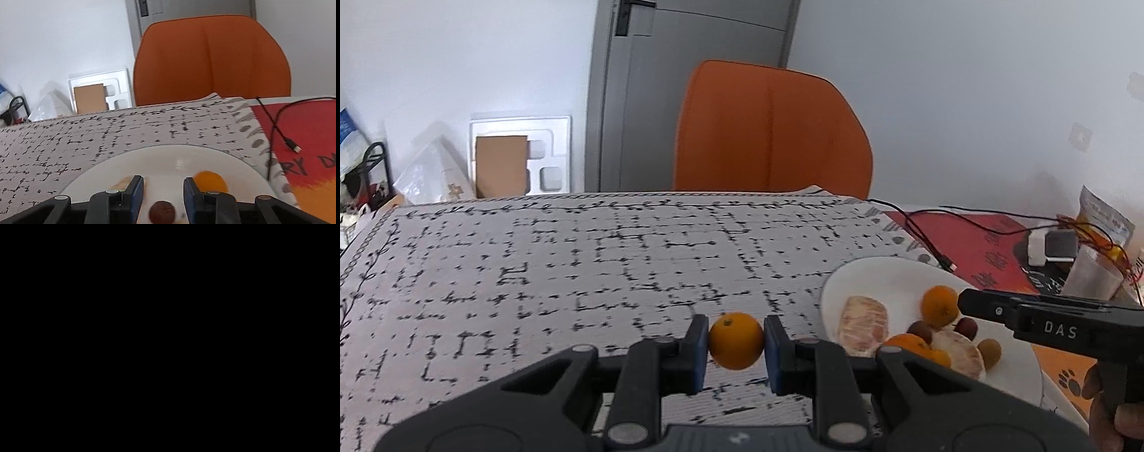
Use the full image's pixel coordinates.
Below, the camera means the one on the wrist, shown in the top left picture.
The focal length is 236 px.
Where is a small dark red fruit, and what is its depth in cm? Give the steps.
Pixel: (161, 213)
Endpoints: (149, 209), (174, 221)
Apparent size = sqrt((174 - 149)**2 + (221 - 209)**2) = 28 px
Real size ~ 2.5 cm
Distance from the camera = focal length * real size / apparent size = 236 * 2.5 / 28 = 21.1 cm
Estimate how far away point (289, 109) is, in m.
0.393
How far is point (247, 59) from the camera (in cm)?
67.4
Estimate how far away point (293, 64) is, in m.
1.076
